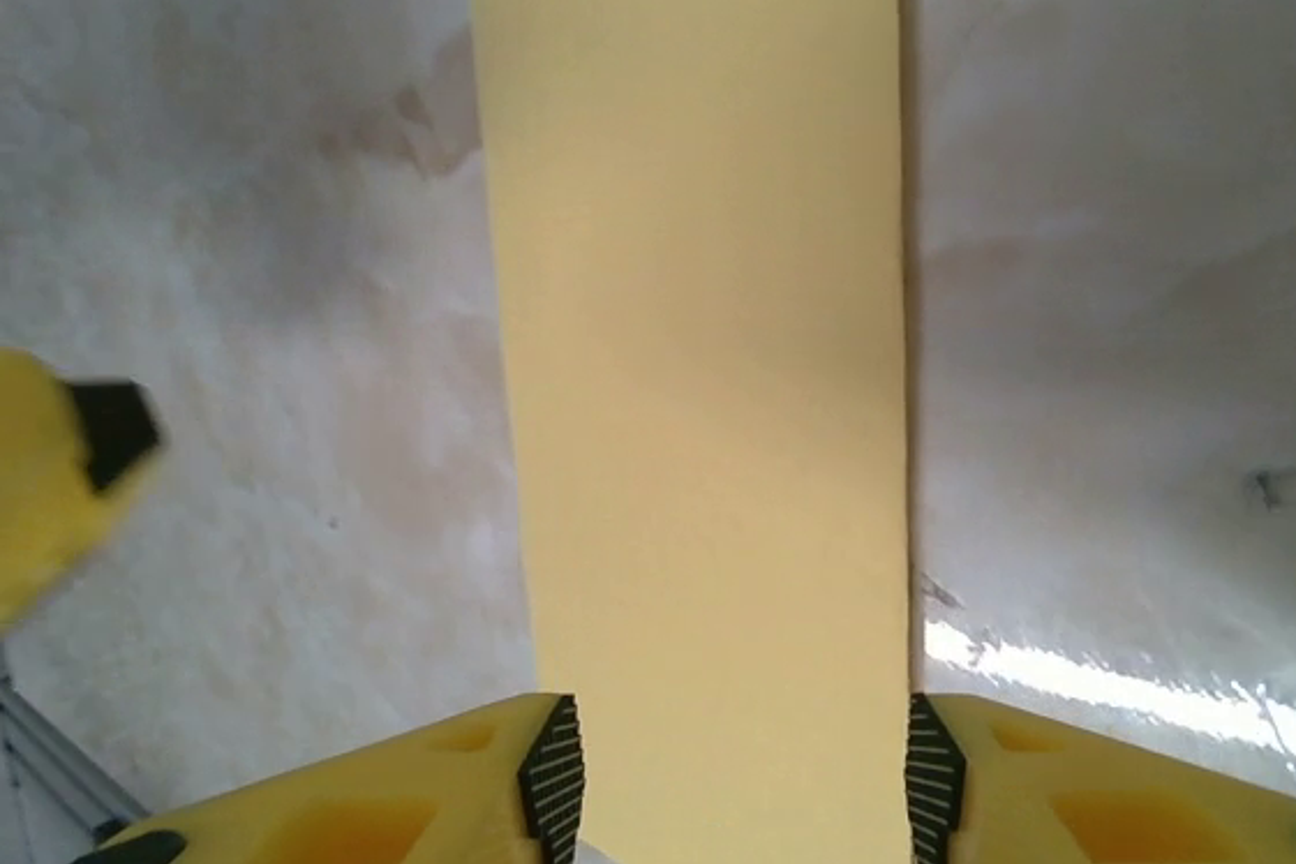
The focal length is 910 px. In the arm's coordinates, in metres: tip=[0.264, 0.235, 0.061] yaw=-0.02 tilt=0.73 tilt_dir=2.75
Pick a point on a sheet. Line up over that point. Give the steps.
Sheet: at (705, 407)
Going straight down, the gripper lands at: (967, 581)
Offset right in the image ≈ -0.049 m
Offset up in the image ≈ 0.020 m
Image right, in the arm's axes = (cos(yaw), sin(yaw)) = (cos(-0.02), sin(-0.02)) = (1.000, -0.020)
Image up, in the arm's axes = (-sin(yaw), cos(yaw)) = (0.020, 1.000)
Move = offset right × image right + offset up × image up = -0.049 × (1.000, -0.020) + 0.020 × (0.020, 1.000) = (-0.049, 0.021) m
New position = tip + move = (0.264, 0.235) + (-0.049, 0.021) = (0.215, 0.256) m
Distance to move = √((-0.049)² + 0.021²) = 0.053 m
Lined up before moving (within 0.02 m)? 0.053 ≥ 0.02, so no
